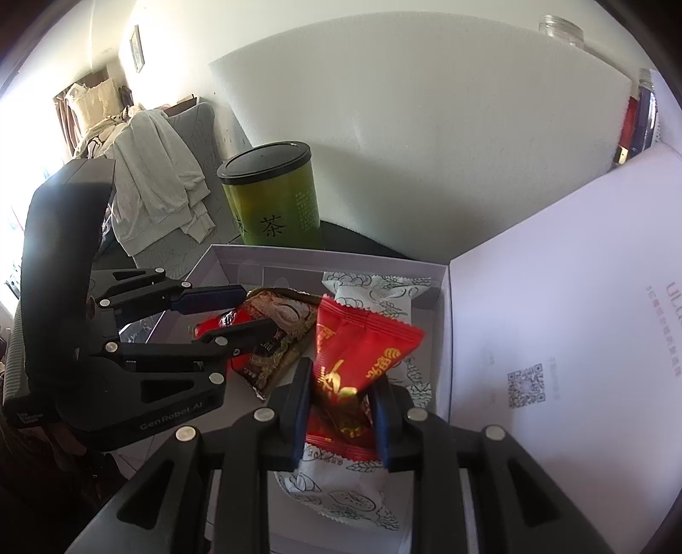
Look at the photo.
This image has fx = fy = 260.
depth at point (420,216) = 8.6 inches
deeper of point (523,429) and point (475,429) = point (475,429)
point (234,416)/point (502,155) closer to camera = point (502,155)
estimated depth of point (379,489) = 4.4 inches
